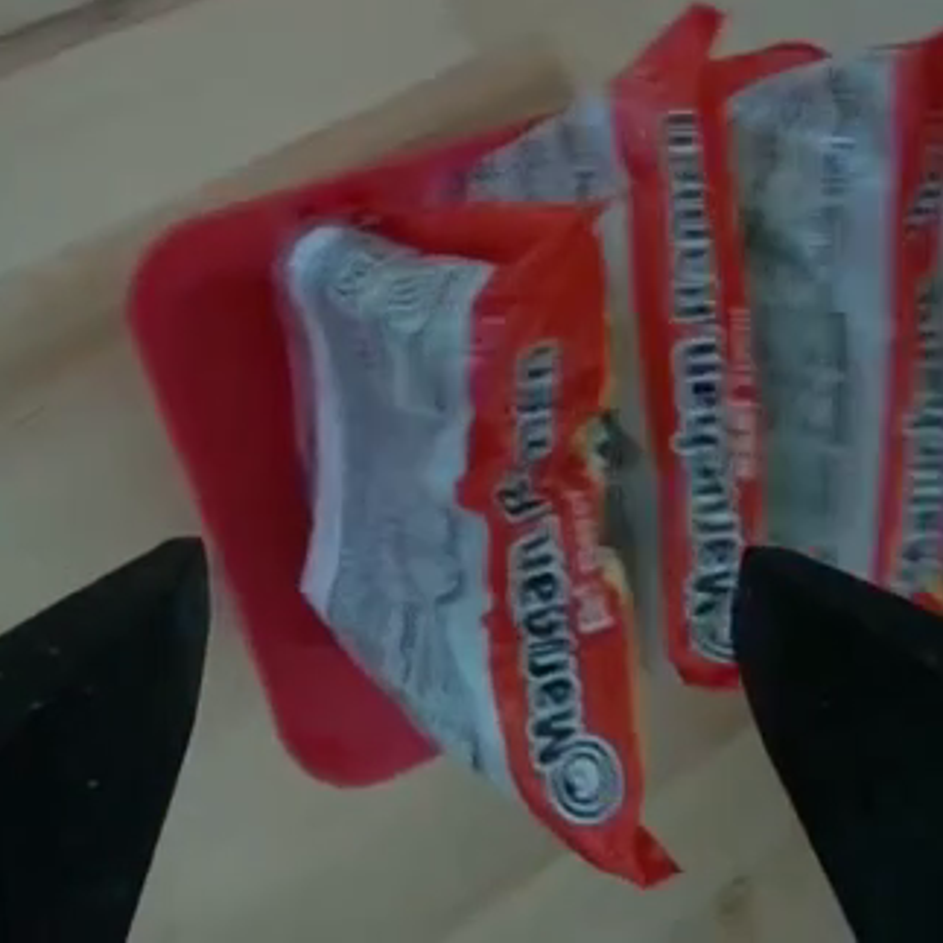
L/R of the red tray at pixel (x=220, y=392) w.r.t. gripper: Left
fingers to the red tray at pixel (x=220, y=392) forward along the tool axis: 5.2 in
